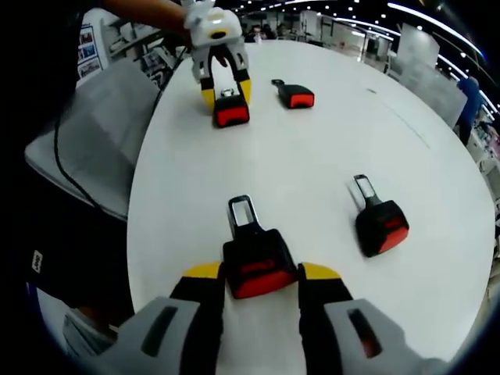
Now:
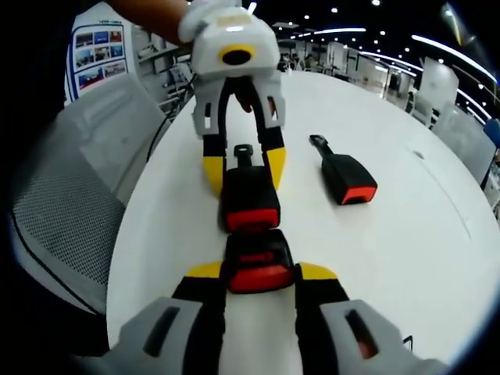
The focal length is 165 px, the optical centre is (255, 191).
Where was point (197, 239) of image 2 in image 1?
[199, 134]
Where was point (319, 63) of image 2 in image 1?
[292, 31]
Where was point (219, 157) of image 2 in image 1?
[211, 89]
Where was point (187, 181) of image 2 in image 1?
[187, 113]
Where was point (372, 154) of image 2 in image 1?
[321, 87]
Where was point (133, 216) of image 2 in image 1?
[150, 140]
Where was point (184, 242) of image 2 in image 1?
[191, 138]
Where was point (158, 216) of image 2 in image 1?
[170, 133]
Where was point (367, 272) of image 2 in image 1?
[314, 138]
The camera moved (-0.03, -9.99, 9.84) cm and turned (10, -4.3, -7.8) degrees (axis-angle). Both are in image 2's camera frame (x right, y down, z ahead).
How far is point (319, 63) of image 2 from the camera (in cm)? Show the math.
Same point in image 1: (292, 31)
Lens distortion: too large to triangulate
Depth by eye ~ 427.0 cm
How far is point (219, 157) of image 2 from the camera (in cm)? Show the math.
Same point in image 1: (211, 89)
Lens distortion: too large to triangulate
Depth by eye ~ 16.0 cm
